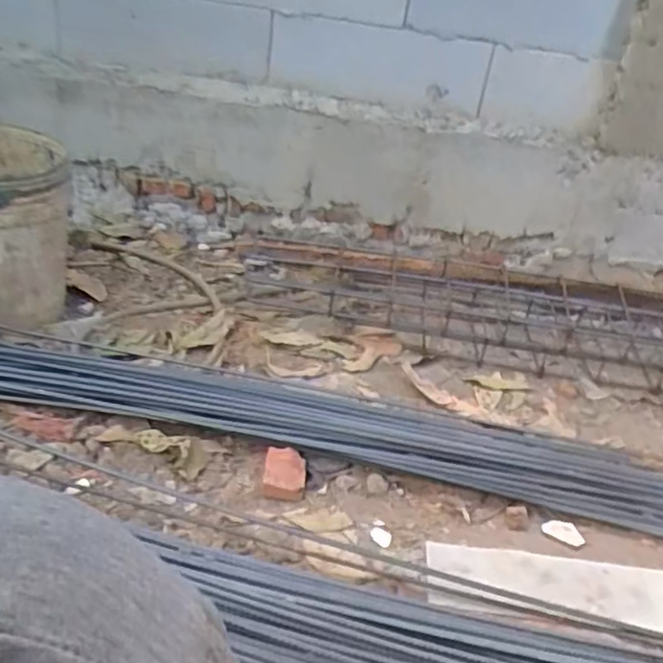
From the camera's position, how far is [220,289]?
164.9 cm

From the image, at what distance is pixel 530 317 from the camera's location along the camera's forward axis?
1768mm

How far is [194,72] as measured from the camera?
60.71 inches

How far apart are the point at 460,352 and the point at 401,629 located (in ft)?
2.585

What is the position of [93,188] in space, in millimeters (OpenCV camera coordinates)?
(-602, -362, 1691)

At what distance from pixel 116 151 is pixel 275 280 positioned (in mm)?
504

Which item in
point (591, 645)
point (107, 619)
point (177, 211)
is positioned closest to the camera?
point (107, 619)

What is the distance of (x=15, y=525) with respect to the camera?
0.603 feet

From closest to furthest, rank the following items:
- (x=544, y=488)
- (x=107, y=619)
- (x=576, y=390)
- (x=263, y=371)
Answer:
(x=107, y=619)
(x=544, y=488)
(x=263, y=371)
(x=576, y=390)

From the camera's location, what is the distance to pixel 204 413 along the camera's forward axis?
125.3cm

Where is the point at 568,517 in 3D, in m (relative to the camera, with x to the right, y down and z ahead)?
(0.437, 0.344, 1.233)

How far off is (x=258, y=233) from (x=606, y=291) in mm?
924

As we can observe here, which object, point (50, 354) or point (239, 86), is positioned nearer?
point (50, 354)

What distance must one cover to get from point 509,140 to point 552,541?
38.34 inches

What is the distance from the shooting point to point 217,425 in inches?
49.32

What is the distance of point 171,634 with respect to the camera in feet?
0.622

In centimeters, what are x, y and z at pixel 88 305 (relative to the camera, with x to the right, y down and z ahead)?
(-53.5, -5.8, 147.2)

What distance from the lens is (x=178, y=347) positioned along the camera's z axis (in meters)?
1.426

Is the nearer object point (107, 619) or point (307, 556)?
point (107, 619)

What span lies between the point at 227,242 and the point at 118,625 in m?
1.593

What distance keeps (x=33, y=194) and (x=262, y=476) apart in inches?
25.31

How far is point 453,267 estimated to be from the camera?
1730mm

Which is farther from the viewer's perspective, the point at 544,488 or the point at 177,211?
the point at 177,211
